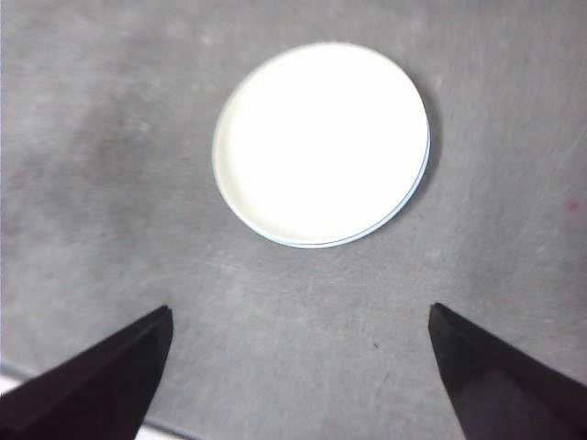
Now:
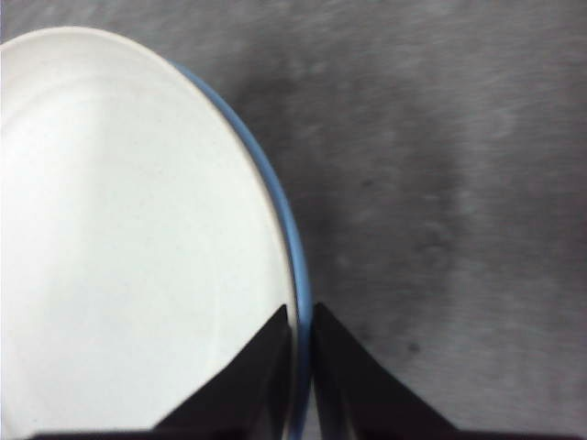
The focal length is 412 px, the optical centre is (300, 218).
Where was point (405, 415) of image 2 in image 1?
on the gripper
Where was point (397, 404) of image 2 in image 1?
on the gripper
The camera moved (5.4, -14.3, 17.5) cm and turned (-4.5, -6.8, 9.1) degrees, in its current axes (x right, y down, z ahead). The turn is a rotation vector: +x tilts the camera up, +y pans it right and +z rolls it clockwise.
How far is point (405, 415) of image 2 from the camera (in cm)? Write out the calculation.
Match in image 1: it moves with the camera, so can't triangulate
Depth by eye ≈ 7.0 cm
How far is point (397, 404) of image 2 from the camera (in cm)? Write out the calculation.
Match in image 1: it moves with the camera, so can't triangulate
Depth by eye ≈ 7.3 cm
